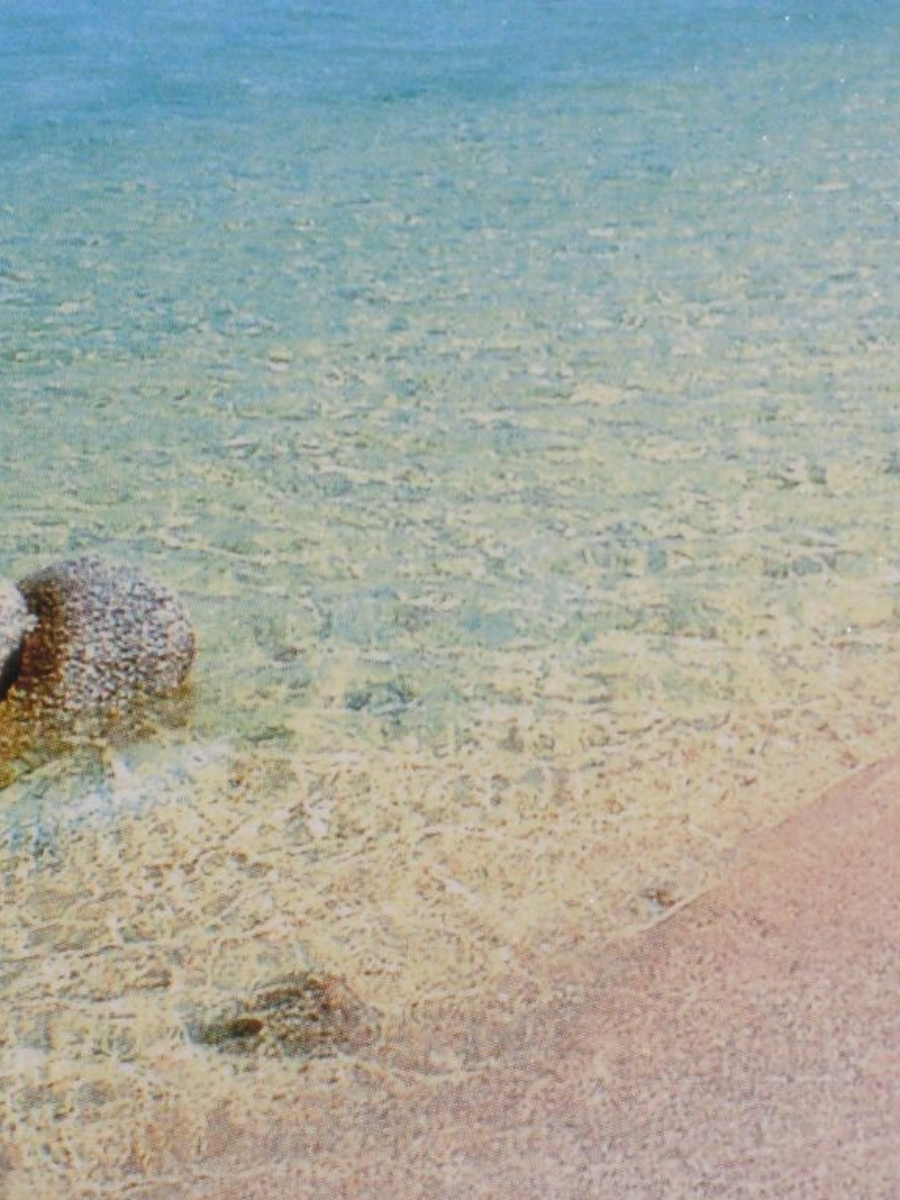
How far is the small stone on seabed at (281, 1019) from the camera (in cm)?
340.8
